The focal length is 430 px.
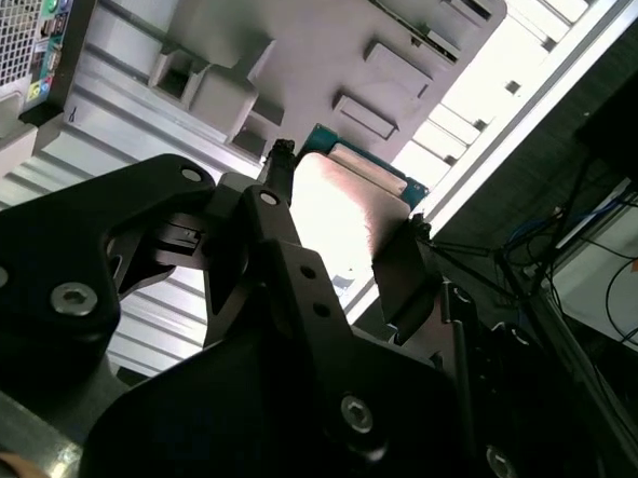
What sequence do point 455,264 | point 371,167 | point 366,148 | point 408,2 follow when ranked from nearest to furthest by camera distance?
point 371,167 → point 408,2 → point 366,148 → point 455,264

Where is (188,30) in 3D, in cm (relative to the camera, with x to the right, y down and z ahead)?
(-10.4, -16.5, 33.4)

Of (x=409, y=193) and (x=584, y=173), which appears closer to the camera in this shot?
(x=409, y=193)

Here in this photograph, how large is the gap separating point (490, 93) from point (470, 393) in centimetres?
34.4

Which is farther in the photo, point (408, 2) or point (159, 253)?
point (408, 2)

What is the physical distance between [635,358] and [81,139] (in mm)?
1972

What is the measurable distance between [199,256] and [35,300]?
47 mm

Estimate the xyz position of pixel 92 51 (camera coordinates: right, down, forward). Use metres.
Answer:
(-0.189, -0.157, 0.348)

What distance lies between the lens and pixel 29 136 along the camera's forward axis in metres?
0.32

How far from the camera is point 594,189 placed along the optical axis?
1.32m

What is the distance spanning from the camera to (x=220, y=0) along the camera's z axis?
32.1cm

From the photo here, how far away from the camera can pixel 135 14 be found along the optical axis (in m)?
0.33

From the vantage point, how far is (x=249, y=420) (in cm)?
6.4

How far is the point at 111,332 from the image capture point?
0.06 m

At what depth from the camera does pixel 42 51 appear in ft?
1.01

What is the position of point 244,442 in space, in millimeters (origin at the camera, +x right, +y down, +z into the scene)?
(-11, 29, 60)

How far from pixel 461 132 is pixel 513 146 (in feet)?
0.17

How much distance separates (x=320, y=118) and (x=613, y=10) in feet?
0.79

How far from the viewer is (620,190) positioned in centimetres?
106.1

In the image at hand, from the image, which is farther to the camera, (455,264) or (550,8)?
(455,264)

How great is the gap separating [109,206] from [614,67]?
4.619ft

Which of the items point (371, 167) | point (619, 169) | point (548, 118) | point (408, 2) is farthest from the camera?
point (548, 118)

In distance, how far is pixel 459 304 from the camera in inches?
4.43
